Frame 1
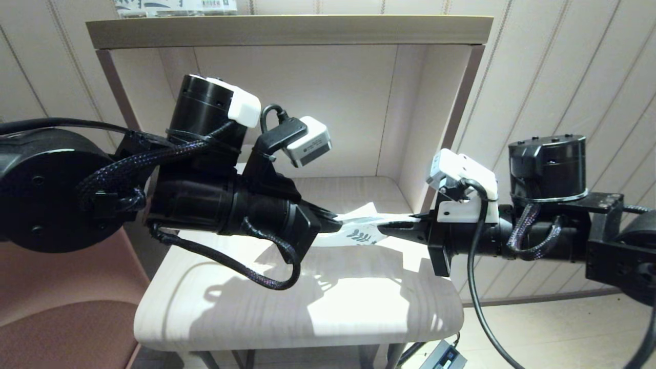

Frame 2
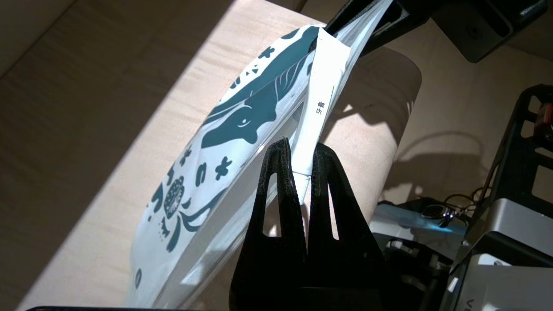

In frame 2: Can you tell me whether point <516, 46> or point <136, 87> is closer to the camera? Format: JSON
{"estimate": "point <136, 87>"}
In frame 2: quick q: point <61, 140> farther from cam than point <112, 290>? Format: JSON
{"estimate": true}
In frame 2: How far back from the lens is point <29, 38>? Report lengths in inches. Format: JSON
{"estimate_in": 10.8}
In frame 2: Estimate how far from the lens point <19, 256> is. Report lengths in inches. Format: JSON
{"estimate_in": 8.4}
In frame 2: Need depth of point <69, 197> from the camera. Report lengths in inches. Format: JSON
{"estimate_in": 9.1}
